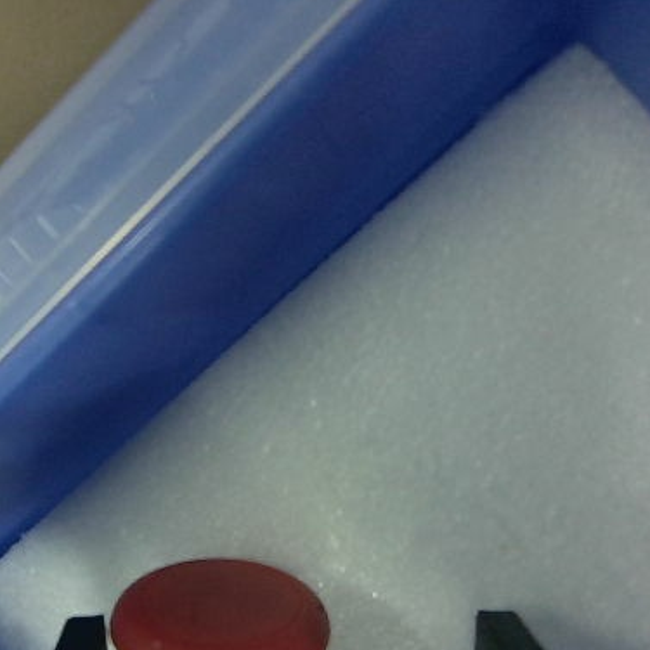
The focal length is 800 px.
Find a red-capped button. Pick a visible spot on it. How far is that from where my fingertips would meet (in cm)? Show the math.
Where the fingertips would meet: at (286, 649), depth ≈ 16.0 cm
Red-capped button: at (217, 631), depth ≈ 14.1 cm
Ahead = object depth - fingertip depth = 14.1 - 16.0 = -1.9 cm
Right of the fingertips ≈ -1.4 cm
Down from the fingertips ≈ -1.0 cm
Total distance = sqrt(ahead^2 + right^2 + down^2) = sqrt((-1.9)^2 + (-1.4)^2 + (-1.0)^2) = 2.6 cm
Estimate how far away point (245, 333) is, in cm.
16.1
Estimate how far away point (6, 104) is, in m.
0.183
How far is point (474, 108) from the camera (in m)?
0.144
